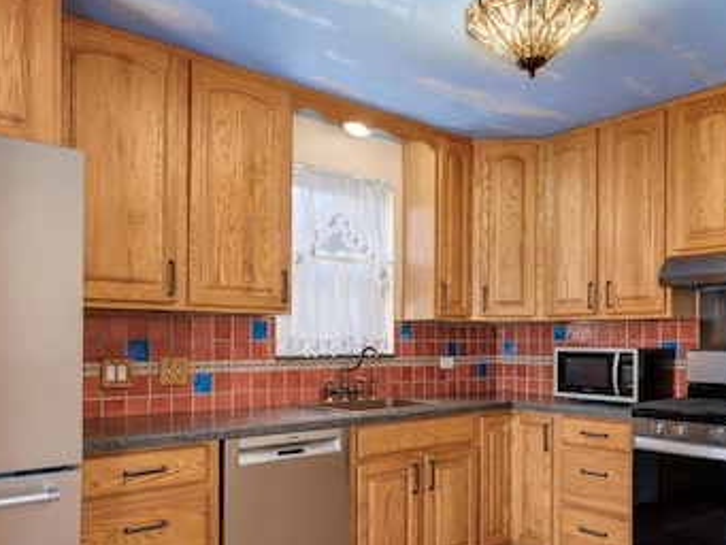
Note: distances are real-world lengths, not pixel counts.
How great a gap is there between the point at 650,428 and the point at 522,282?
1.19m

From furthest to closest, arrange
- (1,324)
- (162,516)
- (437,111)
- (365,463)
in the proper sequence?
(437,111)
(365,463)
(162,516)
(1,324)

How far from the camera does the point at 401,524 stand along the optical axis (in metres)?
2.92

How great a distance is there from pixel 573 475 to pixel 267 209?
2.01 metres

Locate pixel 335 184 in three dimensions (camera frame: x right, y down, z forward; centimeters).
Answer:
(-15, -47, 357)

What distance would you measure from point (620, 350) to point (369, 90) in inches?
71.7

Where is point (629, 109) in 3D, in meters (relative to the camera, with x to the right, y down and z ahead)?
(1.37, -0.82, 3.33)

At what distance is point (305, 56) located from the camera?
2.77 m

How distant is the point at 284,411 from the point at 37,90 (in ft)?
5.28

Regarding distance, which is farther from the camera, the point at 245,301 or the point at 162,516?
the point at 245,301

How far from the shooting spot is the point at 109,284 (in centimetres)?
244

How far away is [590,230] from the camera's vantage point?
3.48 m

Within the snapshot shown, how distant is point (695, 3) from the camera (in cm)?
226

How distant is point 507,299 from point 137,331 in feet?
6.69

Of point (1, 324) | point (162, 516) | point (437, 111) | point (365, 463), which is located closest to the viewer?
point (1, 324)

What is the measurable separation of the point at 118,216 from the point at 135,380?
2.39 feet

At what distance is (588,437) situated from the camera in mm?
3102

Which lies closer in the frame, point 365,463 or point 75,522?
point 75,522

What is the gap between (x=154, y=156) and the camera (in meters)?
2.59

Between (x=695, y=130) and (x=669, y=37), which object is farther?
(x=695, y=130)

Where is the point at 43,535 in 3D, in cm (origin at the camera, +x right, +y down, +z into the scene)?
(-88, 73, 174)

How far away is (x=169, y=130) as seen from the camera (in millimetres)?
2646

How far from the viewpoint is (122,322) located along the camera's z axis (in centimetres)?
275
